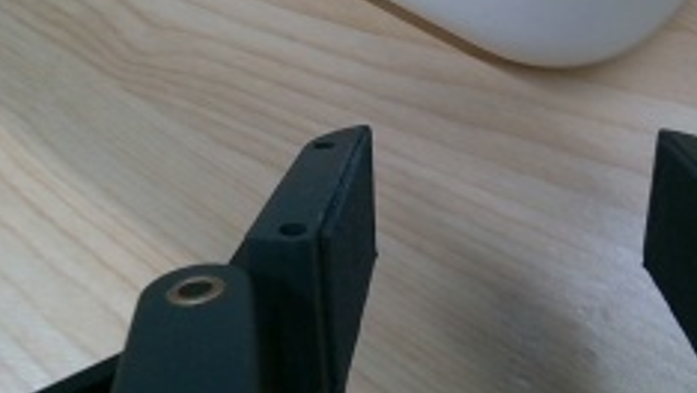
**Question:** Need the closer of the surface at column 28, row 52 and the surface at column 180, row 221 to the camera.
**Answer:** the surface at column 180, row 221

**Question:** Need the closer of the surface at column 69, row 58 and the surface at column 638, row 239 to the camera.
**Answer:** the surface at column 638, row 239

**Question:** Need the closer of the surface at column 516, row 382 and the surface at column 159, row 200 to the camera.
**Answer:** the surface at column 516, row 382

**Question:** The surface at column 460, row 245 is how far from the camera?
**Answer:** 13.9 cm

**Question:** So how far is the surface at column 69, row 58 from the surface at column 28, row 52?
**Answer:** 1.1 cm

